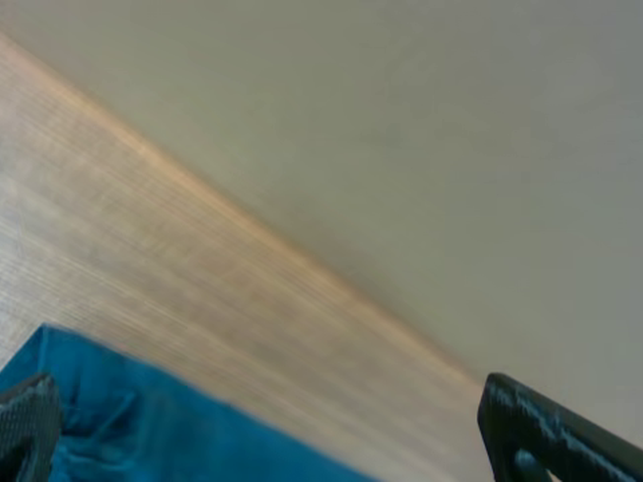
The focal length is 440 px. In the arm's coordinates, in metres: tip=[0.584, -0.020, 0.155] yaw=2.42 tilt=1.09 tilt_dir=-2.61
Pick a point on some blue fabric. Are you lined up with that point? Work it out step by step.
Blue fabric: pixel (149, 430)
Where the gripper would land, going straight down: (99, 453)
Offset right in the image ~ 0.023 m
Offset up in the image ~ 0.013 m
Image right, in the arm's axes = (cos(yaw), sin(yaw)) = (cos(2.42), sin(2.42)) = (-0.751, 0.661)
Image up, in the arm's axes = (-sin(yaw), cos(yaw)) = (-0.661, -0.751)
Move = offset right * image right + offset up * image up = 0.023 * (-0.751, 0.661) + 0.013 * (-0.661, -0.751) = (-0.026, 0.005) m
New position = tip + move = (0.584, -0.020) + (-0.026, 0.005) = (0.558, -0.015) m
Length of the move = sqrt((-0.026)**2 + 0.005**2) = 0.026 m
Lined up (within 0.02 m)? 0.026 >= 0.02, so no
